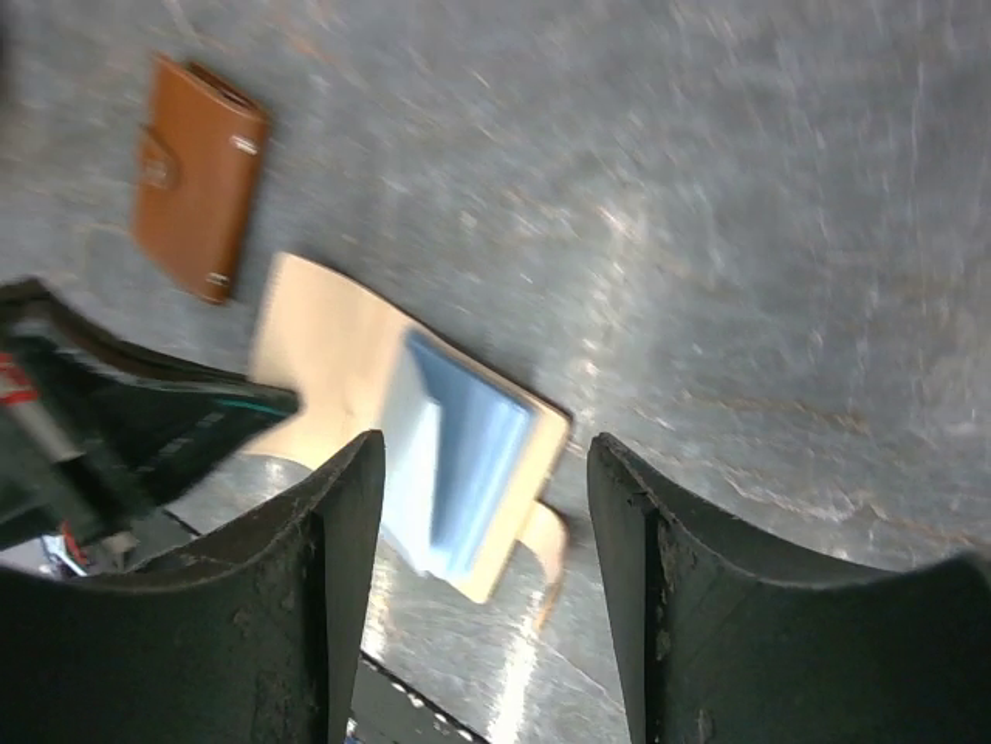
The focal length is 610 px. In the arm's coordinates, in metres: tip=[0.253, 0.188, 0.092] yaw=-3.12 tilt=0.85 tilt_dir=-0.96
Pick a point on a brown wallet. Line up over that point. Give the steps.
Brown wallet: at (205, 132)
Spot straight below the gripper: (612, 379)
Offset right in the picture ≈ -0.200 m
Offset up in the picture ≈ 0.102 m
Picture right, in the arm's axes = (cos(yaw), sin(yaw)) = (cos(-3.12), sin(-3.12)) = (-1.000, -0.022)
Picture up, in the arm's axes = (-sin(yaw), cos(yaw)) = (0.022, -1.000)
Move = offset right · picture right + offset up · picture up = -0.200 · (-1.000, -0.022) + 0.102 · (0.022, -1.000) = (0.202, -0.098) m
Goal = tip + move = (0.253, 0.188) + (0.202, -0.098) = (0.455, 0.090) m
Distance to move = √(0.202² + (-0.098)²) = 0.225 m
Already lined up (within 0.02 m)? 0.225 ≥ 0.02, so no
